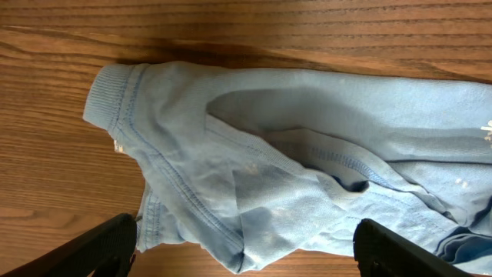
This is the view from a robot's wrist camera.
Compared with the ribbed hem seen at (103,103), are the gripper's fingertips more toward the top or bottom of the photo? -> The gripper's fingertips are closer to the bottom edge than the ribbed hem seen at (103,103).
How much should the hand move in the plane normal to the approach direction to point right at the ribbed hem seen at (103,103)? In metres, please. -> Go 0.085 metres left and 0.026 metres up.
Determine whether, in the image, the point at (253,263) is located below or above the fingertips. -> In the image, the point at (253,263) is below the fingertips.
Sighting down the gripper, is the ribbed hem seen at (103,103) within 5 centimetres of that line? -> nope
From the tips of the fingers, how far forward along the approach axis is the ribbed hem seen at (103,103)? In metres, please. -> About 0.072 metres along the axis.
